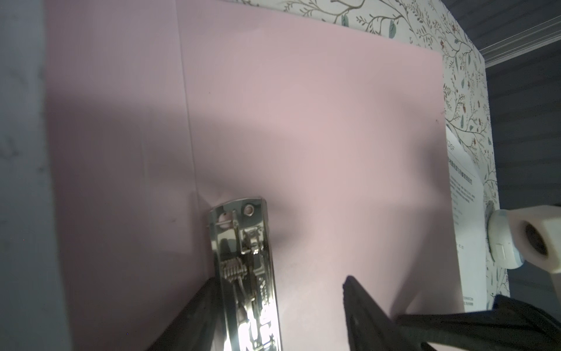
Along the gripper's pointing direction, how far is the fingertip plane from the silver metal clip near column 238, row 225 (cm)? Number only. 1.6
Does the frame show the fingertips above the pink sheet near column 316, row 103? nope
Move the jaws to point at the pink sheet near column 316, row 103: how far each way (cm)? 2.6 to the right and 6.9 up
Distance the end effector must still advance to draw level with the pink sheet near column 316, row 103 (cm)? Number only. 7.8
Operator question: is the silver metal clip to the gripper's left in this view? yep
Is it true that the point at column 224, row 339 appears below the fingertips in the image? yep
